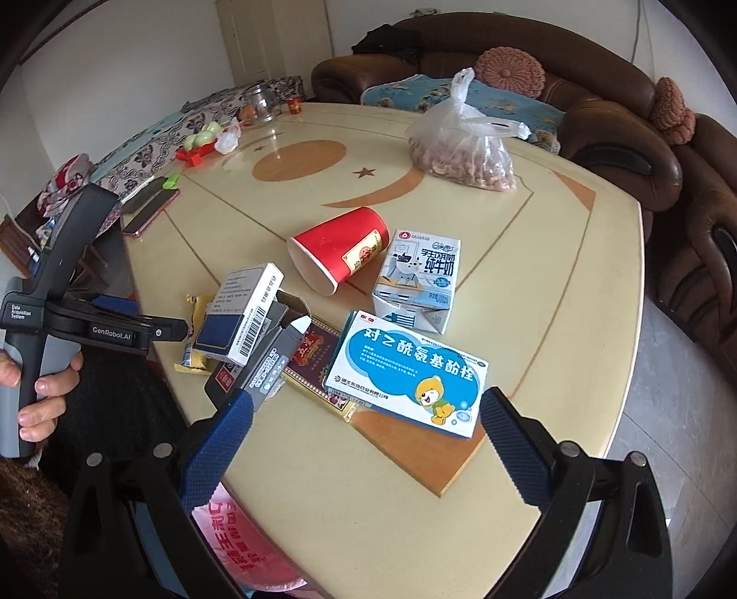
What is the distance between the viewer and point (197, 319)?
25.2 centimetres

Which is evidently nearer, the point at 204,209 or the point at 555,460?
the point at 555,460

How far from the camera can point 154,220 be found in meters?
0.472

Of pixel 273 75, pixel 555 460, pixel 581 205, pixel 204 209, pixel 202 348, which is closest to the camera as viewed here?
pixel 555 460

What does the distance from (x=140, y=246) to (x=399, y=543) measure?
2.024ft

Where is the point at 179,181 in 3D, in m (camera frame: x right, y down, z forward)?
(-0.497, -0.348, 0.582)

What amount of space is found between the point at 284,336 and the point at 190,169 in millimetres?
735

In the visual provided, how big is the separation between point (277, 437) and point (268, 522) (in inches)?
2.89

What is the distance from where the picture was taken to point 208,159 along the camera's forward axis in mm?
637

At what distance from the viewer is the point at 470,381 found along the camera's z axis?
19.4cm

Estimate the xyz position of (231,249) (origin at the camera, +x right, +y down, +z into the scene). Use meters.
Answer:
(-0.183, -0.084, 0.353)

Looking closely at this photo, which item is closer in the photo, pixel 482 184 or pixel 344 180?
pixel 482 184

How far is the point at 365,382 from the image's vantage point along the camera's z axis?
0.607ft

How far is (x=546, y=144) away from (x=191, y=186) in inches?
42.05

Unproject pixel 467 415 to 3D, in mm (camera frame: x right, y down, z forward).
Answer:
(73, 74, 181)

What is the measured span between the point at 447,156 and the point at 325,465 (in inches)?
16.88

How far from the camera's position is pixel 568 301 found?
9.68 inches

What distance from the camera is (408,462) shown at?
7.32 inches

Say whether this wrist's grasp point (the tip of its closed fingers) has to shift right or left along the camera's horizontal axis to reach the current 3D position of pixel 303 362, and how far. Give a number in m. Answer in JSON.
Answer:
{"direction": "left", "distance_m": 0.050}

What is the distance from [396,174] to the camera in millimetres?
417

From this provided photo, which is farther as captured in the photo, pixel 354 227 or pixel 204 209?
pixel 204 209

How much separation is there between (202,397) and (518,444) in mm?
262

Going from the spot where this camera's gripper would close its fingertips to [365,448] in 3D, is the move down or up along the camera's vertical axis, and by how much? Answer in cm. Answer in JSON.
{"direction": "down", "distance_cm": 6.7}

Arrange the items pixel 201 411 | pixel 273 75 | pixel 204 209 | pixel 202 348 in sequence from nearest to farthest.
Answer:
pixel 202 348 → pixel 201 411 → pixel 204 209 → pixel 273 75

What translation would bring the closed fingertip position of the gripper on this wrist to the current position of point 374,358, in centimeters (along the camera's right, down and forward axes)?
(0.6, -0.4, 6.3)

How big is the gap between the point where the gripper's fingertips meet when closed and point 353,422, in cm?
9.5

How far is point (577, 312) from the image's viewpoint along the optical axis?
0.237 metres
